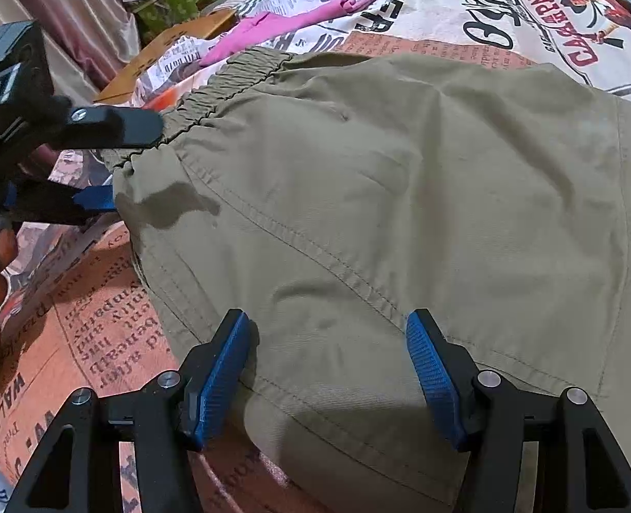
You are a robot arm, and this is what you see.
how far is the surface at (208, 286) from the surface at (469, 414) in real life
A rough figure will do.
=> 11 centimetres
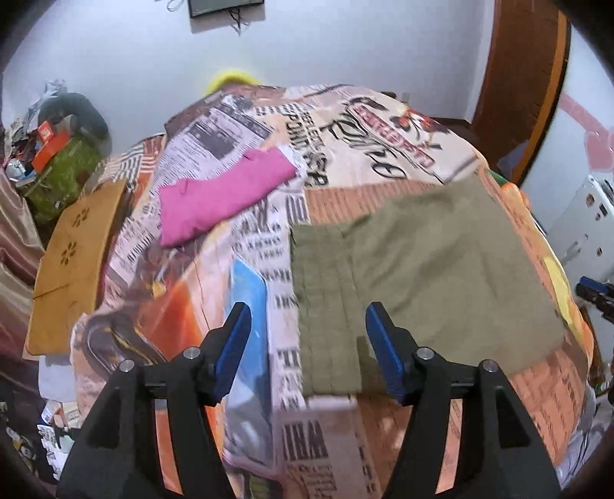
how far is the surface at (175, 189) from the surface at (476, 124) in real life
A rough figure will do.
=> 251 centimetres
